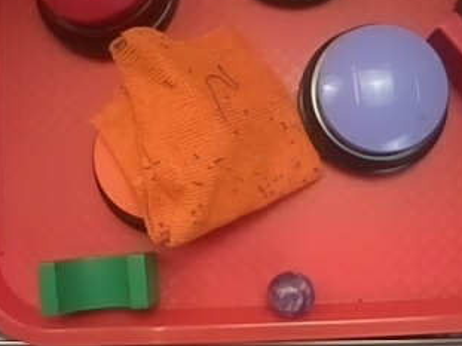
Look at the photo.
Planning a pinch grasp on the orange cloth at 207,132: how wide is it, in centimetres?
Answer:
10.1
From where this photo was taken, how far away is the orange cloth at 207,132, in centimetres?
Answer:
24.0
